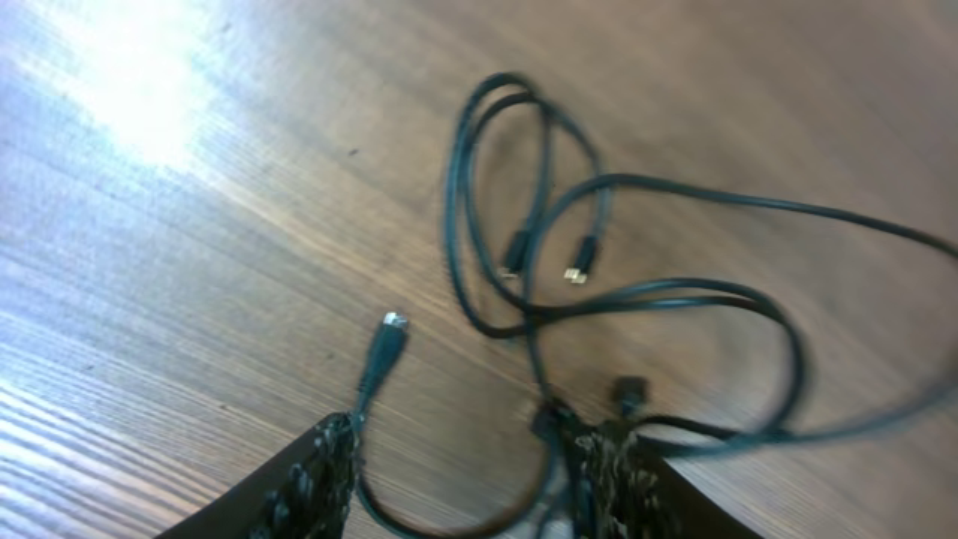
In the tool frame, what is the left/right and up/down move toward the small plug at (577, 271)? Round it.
right: 6 centimetres, down: 6 centimetres

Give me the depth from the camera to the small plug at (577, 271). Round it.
29 centimetres

